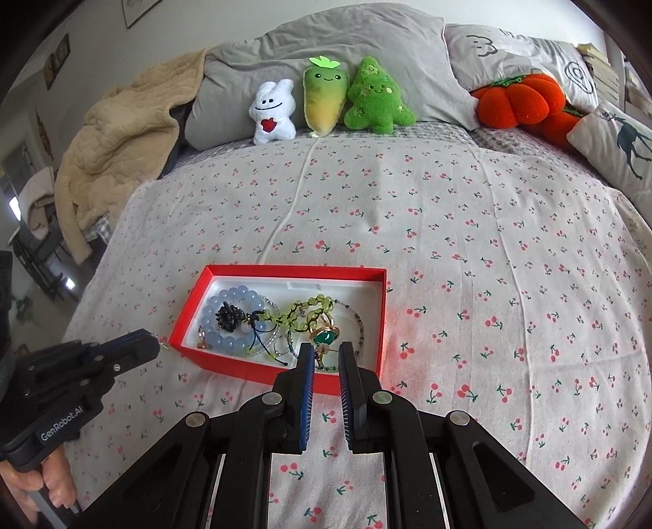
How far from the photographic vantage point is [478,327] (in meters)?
0.202

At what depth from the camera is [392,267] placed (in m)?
0.254

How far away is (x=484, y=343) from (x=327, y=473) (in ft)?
0.568

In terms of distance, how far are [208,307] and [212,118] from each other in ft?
2.253

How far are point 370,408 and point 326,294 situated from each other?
0.143m

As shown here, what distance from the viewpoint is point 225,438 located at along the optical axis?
64 millimetres

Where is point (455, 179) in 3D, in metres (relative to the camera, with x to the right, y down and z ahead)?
(0.190, -0.160, 0.314)

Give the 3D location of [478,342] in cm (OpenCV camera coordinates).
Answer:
(13.7, 5.1, 19.5)

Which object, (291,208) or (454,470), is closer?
(454,470)

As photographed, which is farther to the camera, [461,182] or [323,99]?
[323,99]

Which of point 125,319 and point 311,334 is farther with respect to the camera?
point 125,319

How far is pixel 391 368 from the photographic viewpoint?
0.200 metres

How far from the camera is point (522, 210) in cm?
27.1

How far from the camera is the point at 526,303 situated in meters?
0.199

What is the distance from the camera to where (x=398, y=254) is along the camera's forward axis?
26.0 cm

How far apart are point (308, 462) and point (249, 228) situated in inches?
11.87

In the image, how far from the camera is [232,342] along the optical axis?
189 millimetres
